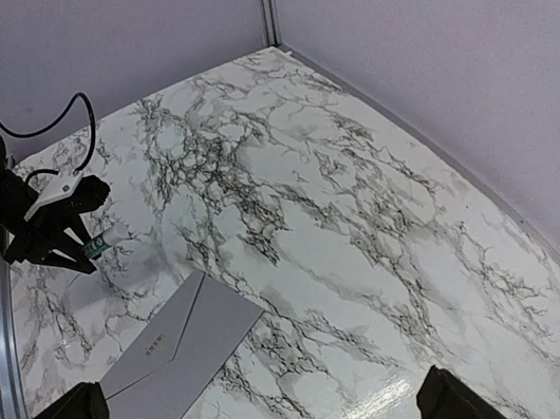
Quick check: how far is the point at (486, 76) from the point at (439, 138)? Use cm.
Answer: Close to 15.8 centimeters.
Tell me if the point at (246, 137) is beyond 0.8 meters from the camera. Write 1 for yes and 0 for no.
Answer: 0
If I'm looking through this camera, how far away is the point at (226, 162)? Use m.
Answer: 0.589 meters.
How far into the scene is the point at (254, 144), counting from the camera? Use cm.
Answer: About 61.2 centimeters from the camera.
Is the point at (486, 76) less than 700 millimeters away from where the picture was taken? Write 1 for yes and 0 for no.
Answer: 1
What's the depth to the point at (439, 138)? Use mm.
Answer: 575 millimeters.
